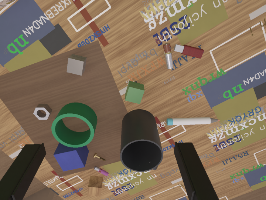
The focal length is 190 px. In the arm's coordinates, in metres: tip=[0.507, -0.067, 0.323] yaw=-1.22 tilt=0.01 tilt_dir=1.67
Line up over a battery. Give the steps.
Battery: pixel (168, 56)
Spot straight below the gripper: (122, 49)
Error right in the picture ≈ 0.091 m
Error up in the picture ≈ -0.009 m
Picture right, in the arm's axes = (cos(yaw), sin(yaw)) = (cos(-1.22), sin(-1.22)) = (0.344, -0.939)
Picture up, in the arm's axes = (-sin(yaw), cos(yaw)) = (0.939, 0.344)
Move = error right * picture right + error up * picture up = 0.091 * (0.344, -0.939) + (-0.009) * (0.939, 0.344) = (0.023, -0.089) m
Goal = tip + move = (0.507, -0.067) + (0.023, -0.089) = (0.530, -0.156) m
Distance to move = sqrt(0.023^2 + (-0.089)^2) = 0.092 m
Lined up before the move (within 0.02 m)? 0.092 >= 0.02, so no
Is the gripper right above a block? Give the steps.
Block: pixel (134, 92)
Spot straight below the gripper: (122, 49)
Error right in the picture ≈ 0.025 m
Error up in the picture ≈ -0.080 m
Picture right, in the arm's axes = (cos(yaw), sin(yaw)) = (cos(-1.22), sin(-1.22)) = (0.344, -0.939)
Picture up, in the arm's axes = (-sin(yaw), cos(yaw)) = (0.939, 0.344)
Move = error right * picture right + error up * picture up = 0.025 * (0.344, -0.939) + (-0.080) * (0.939, 0.344) = (-0.067, -0.051) m
Goal = tip + move = (0.507, -0.067) + (-0.067, -0.051) = (0.440, -0.118) m
Distance to move = sqrt((-0.067)^2 + (-0.051)^2) = 0.084 m
Lined up (within 0.02 m)? 0.084 >= 0.02, so no
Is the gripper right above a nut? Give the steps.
Nut: pixel (42, 115)
Spot straight below the gripper: (122, 49)
Error right in the picture ≈ -0.187 m
Error up in the picture ≈ -0.150 m
Picture right, in the arm's axes = (cos(yaw), sin(yaw)) = (cos(-1.22), sin(-1.22)) = (0.344, -0.939)
Picture up, in the arm's axes = (-sin(yaw), cos(yaw)) = (0.939, 0.344)
Move = error right * picture right + error up * picture up = -0.187 * (0.344, -0.939) + (-0.150) * (0.939, 0.344) = (-0.205, 0.124) m
Goal = tip + move = (0.507, -0.067) + (-0.205, 0.124) = (0.302, 0.057) m
Distance to move = sqrt((-0.205)^2 + 0.124^2) = 0.240 m
Lined up (within 0.02 m)? 0.240 >= 0.02, so no
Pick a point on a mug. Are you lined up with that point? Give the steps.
Mug: pixel (140, 150)
Spot straight below the gripper: (122, 49)
Error right in the picture ≈ 0.041 m
Error up in the picture ≈ -0.219 m
Picture right, in the arm's axes = (cos(yaw), sin(yaw)) = (cos(-1.22), sin(-1.22)) = (0.344, -0.939)
Picture up, in the arm's axes = (-sin(yaw), cos(yaw)) = (0.939, 0.344)
Move = error right * picture right + error up * picture up = 0.041 * (0.344, -0.939) + (-0.219) * (0.939, 0.344) = (-0.192, -0.114) m
Goal = tip + move = (0.507, -0.067) + (-0.192, -0.114) = (0.315, -0.181) m
Distance to move = sqrt((-0.192)^2 + (-0.114)^2) = 0.223 m
Lined up (within 0.02 m)? 0.223 >= 0.02, so no
